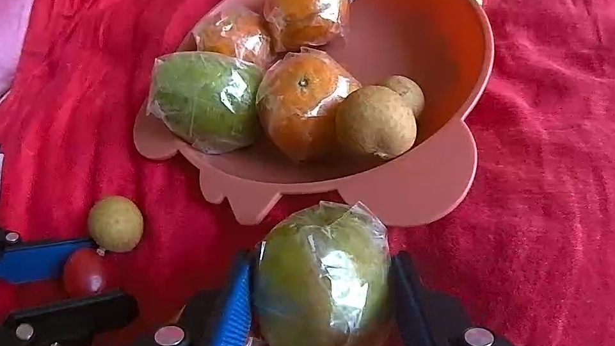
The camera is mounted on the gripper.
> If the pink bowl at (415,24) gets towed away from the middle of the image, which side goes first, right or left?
right
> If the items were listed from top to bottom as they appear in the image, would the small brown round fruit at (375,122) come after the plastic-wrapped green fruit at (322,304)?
no
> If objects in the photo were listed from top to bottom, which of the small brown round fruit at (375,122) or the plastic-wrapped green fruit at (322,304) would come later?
the plastic-wrapped green fruit
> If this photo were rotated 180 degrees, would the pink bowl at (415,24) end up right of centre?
no
